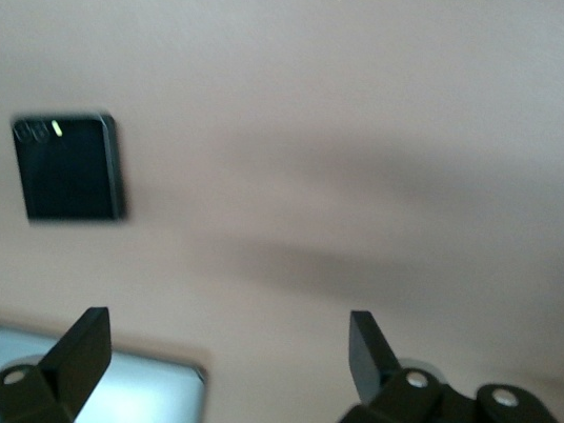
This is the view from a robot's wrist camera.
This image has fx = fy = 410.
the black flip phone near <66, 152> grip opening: 7.6 centimeters
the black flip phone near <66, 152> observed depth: 29.8 centimeters
